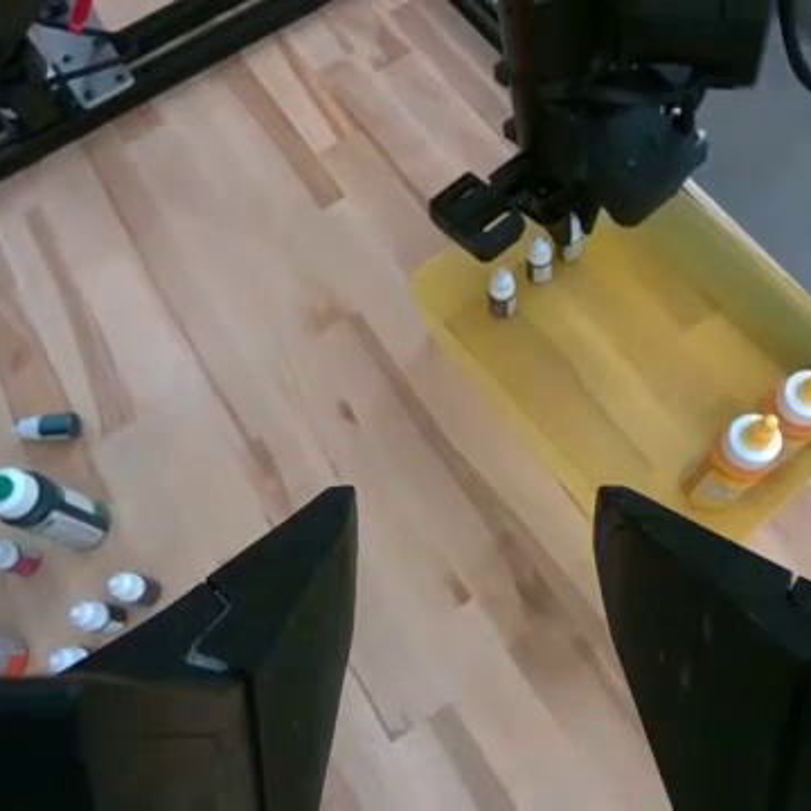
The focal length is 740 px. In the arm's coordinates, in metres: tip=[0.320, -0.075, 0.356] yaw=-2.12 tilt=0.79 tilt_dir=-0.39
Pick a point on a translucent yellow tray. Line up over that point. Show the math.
Translucent yellow tray: at (643, 350)
Where the gripper would land: (537, 677)
Error right in the image ~ 0.087 m
Error up in the image ~ 0.214 m
Image right, in the arm's axes = (cos(yaw), sin(yaw)) = (cos(-2.12), sin(-2.12)) = (-0.522, -0.853)
Image up, in the arm's axes = (-sin(yaw), cos(yaw)) = (0.853, -0.522)
Move = error right * image right + error up * image up = 0.087 * (-0.522, -0.853) + 0.214 * (0.853, -0.522) = (0.137, -0.186) m
New position = tip + move = (0.320, -0.075) + (0.137, -0.186) = (0.457, -0.261) m
Distance to move = sqrt(0.137**2 + (-0.186)**2) = 0.231 m
Lined up already (within 0.02 m)? 0.231 >= 0.02, so no
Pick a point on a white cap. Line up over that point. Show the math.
White cap: at (503, 280)
Where the gripper would land: (537, 677)
Error right in the image ~ -0.006 m
Error up in the image ~ 0.253 m
Image right, in the arm's axes = (cos(yaw), sin(yaw)) = (cos(-2.12), sin(-2.12)) = (-0.522, -0.853)
Image up, in the arm's axes = (-sin(yaw), cos(yaw)) = (0.853, -0.522)
Move = error right * image right + error up * image up = -0.006 * (-0.522, -0.853) + 0.253 * (0.853, -0.522) = (0.219, -0.127) m
New position = tip + move = (0.320, -0.075) + (0.219, -0.127) = (0.539, -0.202) m
Distance to move = sqrt(0.219**2 + (-0.127)**2) = 0.253 m
Lined up already (within 0.02 m)? 0.253 >= 0.02, so no
